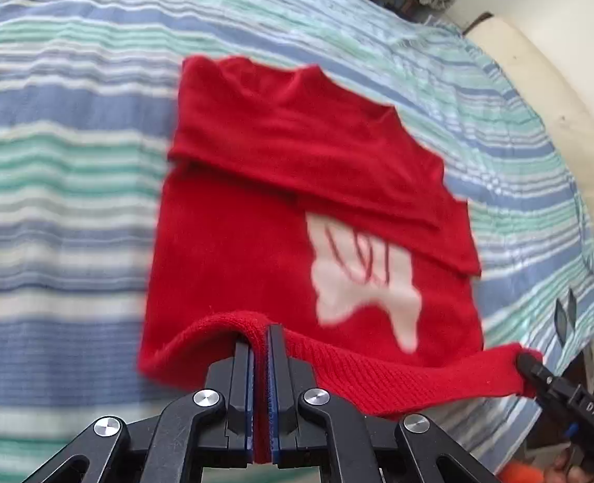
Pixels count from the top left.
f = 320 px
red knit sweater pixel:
(261, 238)
